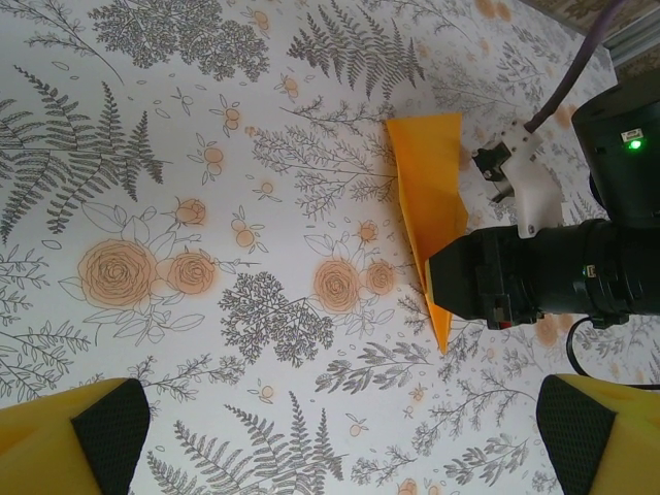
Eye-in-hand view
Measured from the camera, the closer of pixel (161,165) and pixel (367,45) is pixel (161,165).
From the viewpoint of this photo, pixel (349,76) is 14.1 inches away.
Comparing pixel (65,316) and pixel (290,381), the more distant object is pixel (290,381).
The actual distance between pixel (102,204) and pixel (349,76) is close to 9.2 inches.
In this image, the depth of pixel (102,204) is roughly 9.2 inches.
